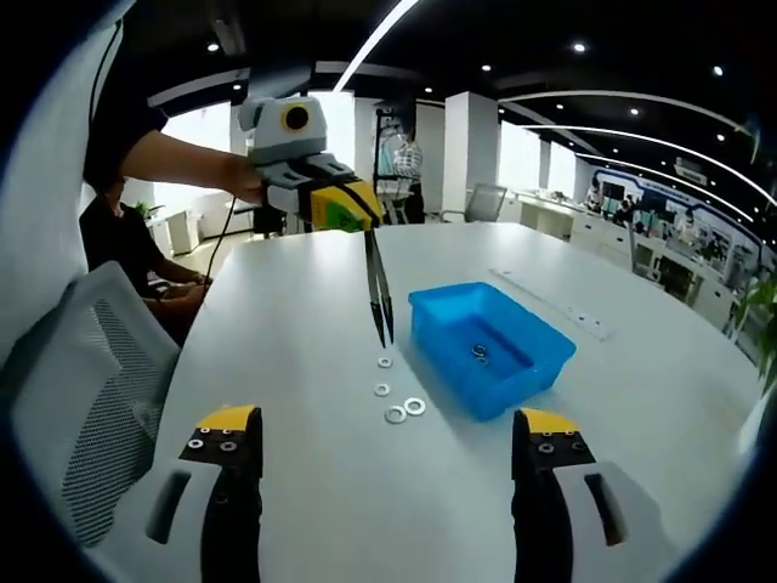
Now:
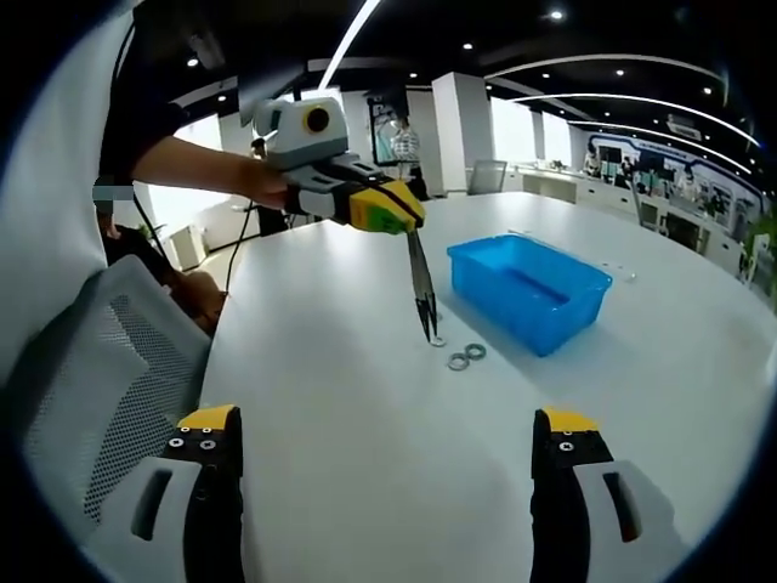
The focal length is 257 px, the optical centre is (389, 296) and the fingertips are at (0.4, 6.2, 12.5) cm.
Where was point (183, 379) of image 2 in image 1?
[151, 384]
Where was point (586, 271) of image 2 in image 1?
[551, 336]
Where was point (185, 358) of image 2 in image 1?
[154, 364]
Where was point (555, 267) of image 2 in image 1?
[522, 325]
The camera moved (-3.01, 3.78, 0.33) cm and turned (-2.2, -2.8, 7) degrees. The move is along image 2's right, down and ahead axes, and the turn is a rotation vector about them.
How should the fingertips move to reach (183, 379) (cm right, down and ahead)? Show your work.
Same point in image 1: (151, 384)
Lens distortion: too large to triangulate
Depth ≈ 19.6 cm
Right of the camera ≈ -21.8 cm
Down from the camera ≈ 8.8 cm
Offset = (right, down, depth) − fingertips = (-21.8, 8.8, 19.6) − (0.4, 6.2, 12.5) = (-22.2, 2.6, 7.1) cm
Between the fingers? no
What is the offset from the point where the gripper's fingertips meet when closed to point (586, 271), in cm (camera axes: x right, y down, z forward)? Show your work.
Same point in image 1: (551, 336)
Lens distortion: too large to triangulate
Depth ≈ 22.3 cm
Right of the camera ≈ 21.9 cm
Down from the camera ≈ -2.8 cm
Offset = (right, down, depth) − fingertips = (21.9, -2.8, 22.3) − (0.4, 6.2, 12.5) = (21.5, -9.0, 9.8) cm
Between the fingers? no
